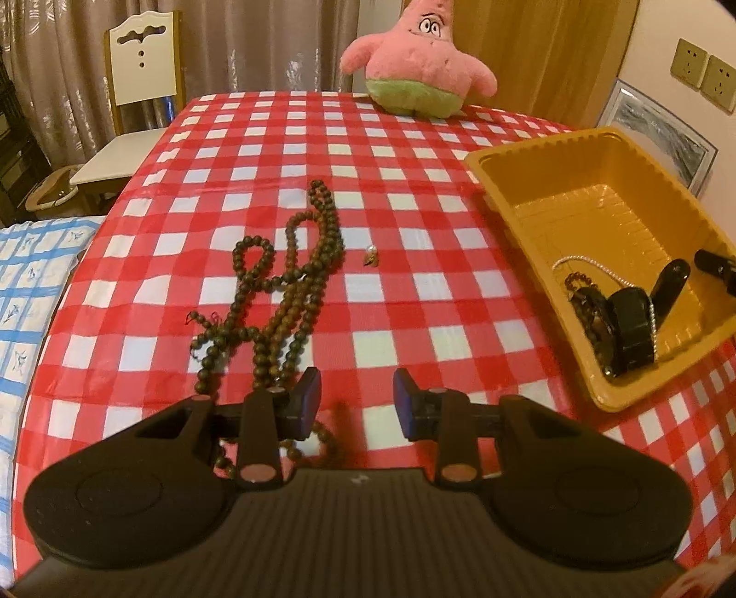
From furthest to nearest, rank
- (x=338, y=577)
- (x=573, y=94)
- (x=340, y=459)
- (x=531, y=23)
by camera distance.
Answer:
(x=573, y=94)
(x=531, y=23)
(x=340, y=459)
(x=338, y=577)

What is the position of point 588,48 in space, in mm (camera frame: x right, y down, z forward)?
(463, -490, 439)

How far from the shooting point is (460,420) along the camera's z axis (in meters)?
0.08

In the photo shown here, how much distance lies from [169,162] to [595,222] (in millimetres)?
486

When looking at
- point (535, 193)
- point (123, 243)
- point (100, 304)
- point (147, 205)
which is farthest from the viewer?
point (535, 193)

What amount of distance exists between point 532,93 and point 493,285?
0.53m

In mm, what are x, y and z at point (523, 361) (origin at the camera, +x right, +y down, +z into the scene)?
(119, 51, 224)

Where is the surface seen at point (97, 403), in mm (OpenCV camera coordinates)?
(-169, 72, 165)

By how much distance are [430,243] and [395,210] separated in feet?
0.17

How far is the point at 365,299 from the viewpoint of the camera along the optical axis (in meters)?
0.25

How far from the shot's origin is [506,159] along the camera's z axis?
30.6 centimetres

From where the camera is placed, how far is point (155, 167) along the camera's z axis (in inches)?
13.21

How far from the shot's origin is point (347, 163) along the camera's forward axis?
1.208 ft

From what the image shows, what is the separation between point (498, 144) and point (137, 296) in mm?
503

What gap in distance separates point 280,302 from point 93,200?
4.430 ft

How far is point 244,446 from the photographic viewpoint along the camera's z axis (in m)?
0.07

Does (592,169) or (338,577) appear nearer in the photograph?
(338,577)

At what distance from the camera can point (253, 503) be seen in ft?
0.17

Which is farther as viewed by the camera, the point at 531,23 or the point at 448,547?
the point at 531,23

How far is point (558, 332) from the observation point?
243 millimetres

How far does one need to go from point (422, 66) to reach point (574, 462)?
488mm

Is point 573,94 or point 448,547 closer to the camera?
point 448,547

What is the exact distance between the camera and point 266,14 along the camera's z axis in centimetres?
97.3
